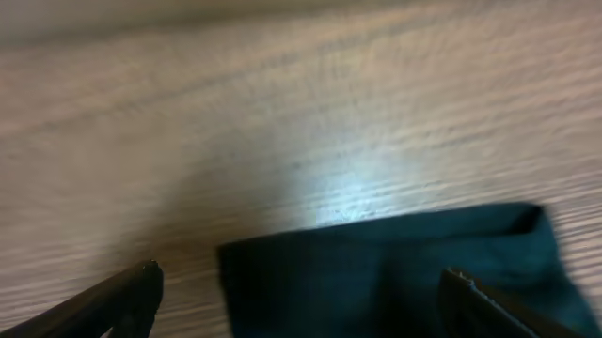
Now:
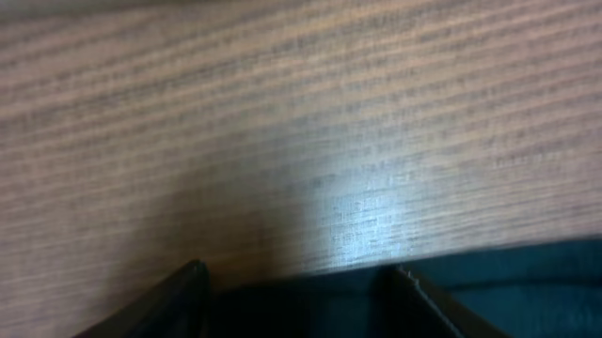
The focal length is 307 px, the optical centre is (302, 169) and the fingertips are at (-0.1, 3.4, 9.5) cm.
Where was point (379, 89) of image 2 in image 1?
[343, 95]
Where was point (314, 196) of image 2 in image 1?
[295, 176]
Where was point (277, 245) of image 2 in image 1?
[266, 213]
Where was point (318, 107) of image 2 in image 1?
[297, 109]
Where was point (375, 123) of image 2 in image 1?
[340, 122]
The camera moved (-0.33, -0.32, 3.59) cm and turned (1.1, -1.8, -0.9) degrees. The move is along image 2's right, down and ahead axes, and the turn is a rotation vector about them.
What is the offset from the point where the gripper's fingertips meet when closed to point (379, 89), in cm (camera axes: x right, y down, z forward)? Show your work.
Match in image 1: (343, 95)
Lens distortion: small
With the camera's turn undone = (343, 95) rotated by (-1.1, 1.8, 0.9) degrees = (354, 102)
Disparity in x = 354 - 379 = -25 px
Pixels from centre = 354 - 302 = 52 px
Depth = (focal length × move right - pixels from centre × move ahead) / disparity = (307 × (-0.33) - 52 × 3.59) / (-25) = (-101.31 - 186.68) / (-25) = -287.99 / (-25) = 11.5 cm
Right of the camera = (x - centre x) × depth / focal length = (379 - 302) × 11.5 / 307 = 2.9 cm
Down from the camera = (y - centre y) × depth / focal length = (89 - 169) × 11.5 / 307 = -3.0 cm
Offset = (right, down, depth) - fingertips = (2.9, -3.0, 11.5) - (-0.1, 3.4, 9.5) = (3.0, -6.4, 2.0) cm
Would closing now pinch that exact spot? no
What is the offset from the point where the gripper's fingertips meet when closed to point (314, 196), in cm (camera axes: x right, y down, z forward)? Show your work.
Match in image 1: (295, 176)
Lens distortion: small
With the camera's turn undone = (295, 176) rotated by (-1.1, 1.8, 0.9) degrees = (304, 182)
Disparity in y = 182 - 196 = -14 px
Pixels from centre = 182 - 169 = 13 px
Depth = (focal length × move down - pixels from centre × move ahead) / disparity = (307 × (-0.32) - 13 × 3.59) / (-14) = (-98.24 - 46.67) / (-14) = -144.91 / (-14) = 10.4 cm
Right of the camera = (x - centre x) × depth / focal length = (314 - 302) × 10.4 / 307 = 0.4 cm
Down from the camera = (y - centre y) × depth / focal length = (196 - 169) × 10.4 / 307 = 0.9 cm
Offset = (right, down, depth) - fingertips = (0.4, 0.9, 10.4) - (-0.1, 3.4, 9.5) = (0.5, -2.5, 0.9) cm
Would closing now pinch that exact spot? no
